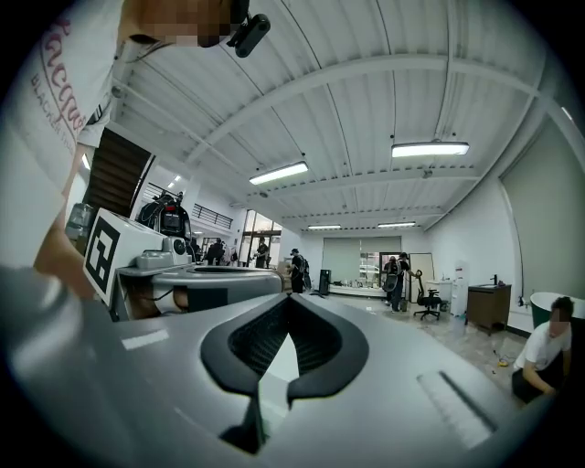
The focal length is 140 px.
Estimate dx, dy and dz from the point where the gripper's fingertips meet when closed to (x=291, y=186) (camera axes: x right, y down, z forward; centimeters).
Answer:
(-4.8, -111.5, 299.6)

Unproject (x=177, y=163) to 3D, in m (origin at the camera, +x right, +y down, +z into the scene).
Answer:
(-2.269, -1.365, 2.063)

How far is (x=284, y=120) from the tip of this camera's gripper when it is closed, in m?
2.099

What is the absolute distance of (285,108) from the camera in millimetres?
1357

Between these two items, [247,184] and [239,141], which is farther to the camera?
[247,184]

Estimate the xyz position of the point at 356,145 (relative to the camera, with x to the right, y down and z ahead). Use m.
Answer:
(0.949, -1.302, 1.759)

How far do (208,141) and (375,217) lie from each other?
14.448 feet

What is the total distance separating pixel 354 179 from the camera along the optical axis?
2.408 metres

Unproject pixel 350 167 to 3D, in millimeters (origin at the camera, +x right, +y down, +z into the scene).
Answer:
(1020, -1163, 2232)

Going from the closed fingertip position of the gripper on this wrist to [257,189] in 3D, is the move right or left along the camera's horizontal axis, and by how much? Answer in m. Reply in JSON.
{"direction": "left", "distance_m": 0.929}

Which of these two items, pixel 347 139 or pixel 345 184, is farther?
pixel 345 184

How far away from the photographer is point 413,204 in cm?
296.2

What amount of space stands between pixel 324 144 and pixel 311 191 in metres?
1.093

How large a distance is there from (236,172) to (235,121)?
1454mm

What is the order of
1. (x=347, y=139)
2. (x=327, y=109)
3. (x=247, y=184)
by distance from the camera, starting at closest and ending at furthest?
(x=327, y=109), (x=347, y=139), (x=247, y=184)

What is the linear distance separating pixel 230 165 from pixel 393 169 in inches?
123.83

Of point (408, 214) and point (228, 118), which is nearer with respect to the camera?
point (228, 118)

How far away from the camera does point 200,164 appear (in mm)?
2443

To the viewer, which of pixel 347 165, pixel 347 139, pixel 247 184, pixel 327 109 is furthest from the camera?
pixel 247 184

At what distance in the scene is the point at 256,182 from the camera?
247.1 centimetres

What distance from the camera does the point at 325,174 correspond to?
2.542 meters

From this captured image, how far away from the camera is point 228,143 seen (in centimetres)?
197.5

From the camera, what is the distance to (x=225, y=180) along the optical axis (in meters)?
3.017

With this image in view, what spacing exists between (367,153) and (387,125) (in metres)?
0.555

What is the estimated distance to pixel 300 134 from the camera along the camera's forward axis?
173.9 cm

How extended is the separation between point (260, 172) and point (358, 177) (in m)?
1.963
